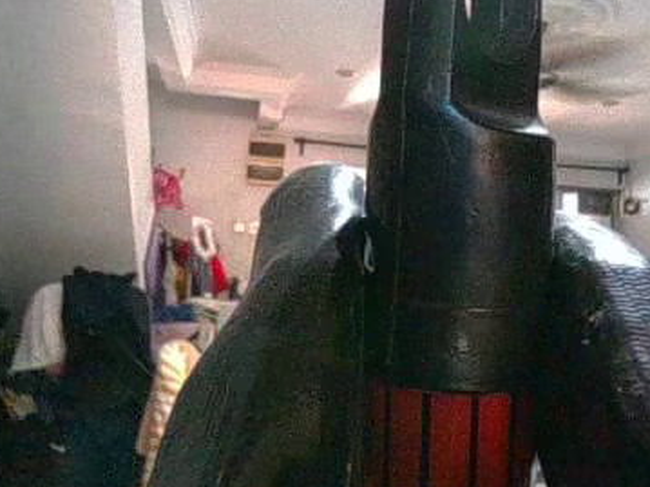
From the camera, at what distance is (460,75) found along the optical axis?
78 millimetres

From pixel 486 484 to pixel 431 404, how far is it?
1.1 centimetres

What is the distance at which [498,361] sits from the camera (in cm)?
7.8

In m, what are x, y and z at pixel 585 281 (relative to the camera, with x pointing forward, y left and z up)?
(0.074, -0.027, -0.004)

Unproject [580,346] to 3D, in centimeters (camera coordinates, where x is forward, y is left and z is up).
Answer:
(7.2, -2.5, -1.0)

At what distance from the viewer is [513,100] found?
7.8 cm

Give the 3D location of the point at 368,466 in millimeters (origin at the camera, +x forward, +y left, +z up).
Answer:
(84, -5, -25)

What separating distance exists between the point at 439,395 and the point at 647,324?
2.3cm

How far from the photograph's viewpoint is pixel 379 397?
83mm

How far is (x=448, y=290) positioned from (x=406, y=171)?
1.3 centimetres

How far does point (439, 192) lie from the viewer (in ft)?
0.247

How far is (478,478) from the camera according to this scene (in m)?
0.081

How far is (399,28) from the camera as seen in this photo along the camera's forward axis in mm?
78

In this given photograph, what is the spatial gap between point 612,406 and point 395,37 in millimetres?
43

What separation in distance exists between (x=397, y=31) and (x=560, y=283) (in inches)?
1.27

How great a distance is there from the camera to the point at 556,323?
7.7 cm

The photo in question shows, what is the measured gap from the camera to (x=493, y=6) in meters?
0.076
